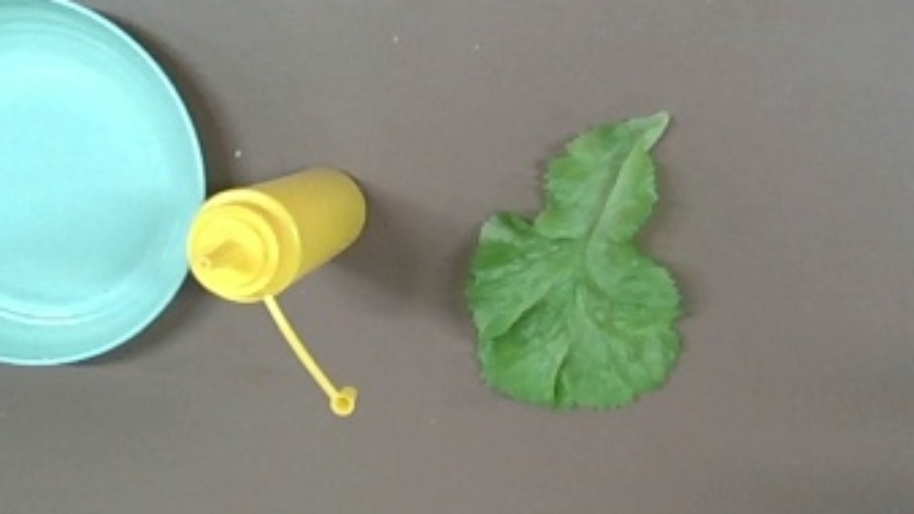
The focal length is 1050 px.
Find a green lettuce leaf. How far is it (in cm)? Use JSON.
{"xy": [574, 312], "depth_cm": 56.8}
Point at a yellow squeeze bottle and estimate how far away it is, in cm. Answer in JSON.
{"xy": [258, 236], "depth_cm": 41.7}
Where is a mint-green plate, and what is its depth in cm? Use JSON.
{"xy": [17, 147], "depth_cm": 56.2}
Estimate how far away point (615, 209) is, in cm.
54.9
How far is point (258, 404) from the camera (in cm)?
59.1
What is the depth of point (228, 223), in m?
0.42
